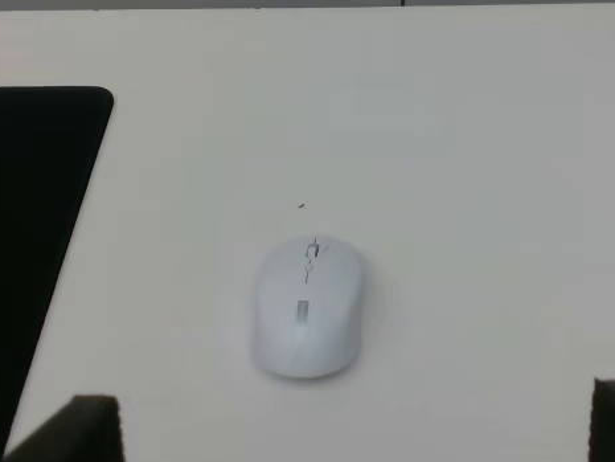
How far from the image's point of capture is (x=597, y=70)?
60.6 centimetres

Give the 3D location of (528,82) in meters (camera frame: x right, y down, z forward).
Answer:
(0.164, -0.110, 0.596)

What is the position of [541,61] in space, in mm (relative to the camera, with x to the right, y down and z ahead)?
(180, -130, 614)

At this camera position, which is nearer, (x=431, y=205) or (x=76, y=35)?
(x=431, y=205)

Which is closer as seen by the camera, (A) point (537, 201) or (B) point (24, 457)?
(B) point (24, 457)

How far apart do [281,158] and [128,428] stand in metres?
0.21

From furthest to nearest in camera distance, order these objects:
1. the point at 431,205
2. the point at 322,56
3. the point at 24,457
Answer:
1. the point at 322,56
2. the point at 431,205
3. the point at 24,457

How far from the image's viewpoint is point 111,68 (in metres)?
0.62

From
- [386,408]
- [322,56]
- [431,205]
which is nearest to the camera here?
[386,408]

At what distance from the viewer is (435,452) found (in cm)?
40.0

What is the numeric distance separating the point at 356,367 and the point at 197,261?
0.12m

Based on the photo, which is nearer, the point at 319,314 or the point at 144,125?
the point at 319,314

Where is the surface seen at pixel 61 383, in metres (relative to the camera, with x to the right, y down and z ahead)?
(-0.128, 0.080, 0.430)

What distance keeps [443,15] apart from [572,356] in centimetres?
33.5

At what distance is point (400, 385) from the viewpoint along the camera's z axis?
42.5 centimetres

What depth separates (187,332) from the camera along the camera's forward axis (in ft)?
1.47

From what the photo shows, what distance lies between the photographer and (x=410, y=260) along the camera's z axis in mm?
481

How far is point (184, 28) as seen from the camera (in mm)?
653

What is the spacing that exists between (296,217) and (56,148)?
6.92 inches

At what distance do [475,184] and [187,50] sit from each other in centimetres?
25.5

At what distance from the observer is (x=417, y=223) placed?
0.50 m

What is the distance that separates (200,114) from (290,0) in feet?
0.76

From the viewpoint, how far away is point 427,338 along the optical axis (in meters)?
0.44
